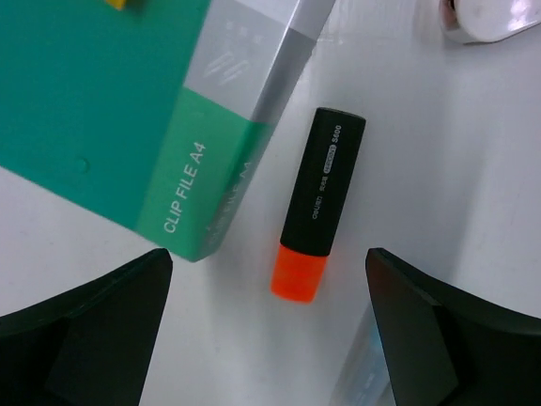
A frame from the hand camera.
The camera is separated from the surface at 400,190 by 19 cm.
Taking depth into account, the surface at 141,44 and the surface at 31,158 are 9 cm apart.
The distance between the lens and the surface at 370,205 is 20 cm.
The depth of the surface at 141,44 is 17 cm.
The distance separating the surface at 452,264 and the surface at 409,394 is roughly 12 cm.
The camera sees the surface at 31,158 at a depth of 20 cm.
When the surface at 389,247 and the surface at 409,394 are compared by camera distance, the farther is the surface at 389,247.
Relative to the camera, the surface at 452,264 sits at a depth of 20 cm.
